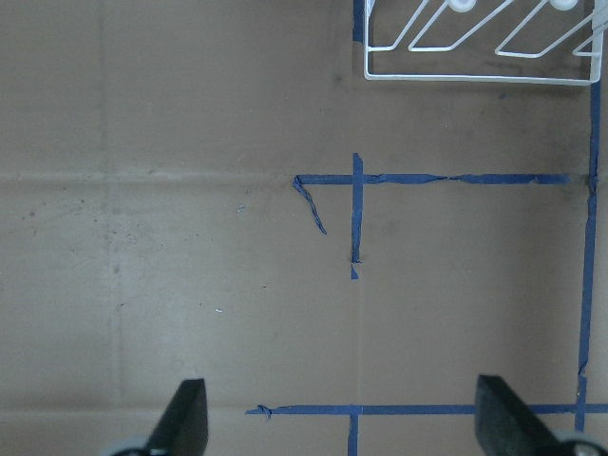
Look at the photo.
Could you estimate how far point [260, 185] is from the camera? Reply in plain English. I'd say 44.5 centimeters.
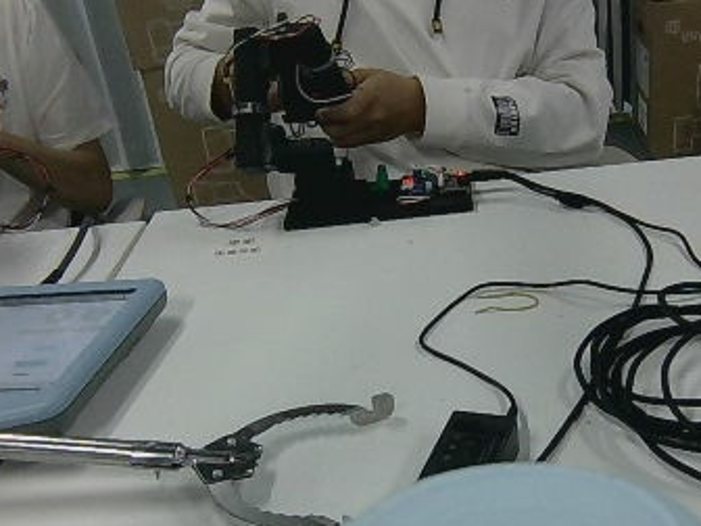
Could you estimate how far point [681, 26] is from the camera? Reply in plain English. I'd say 273.2 centimeters.
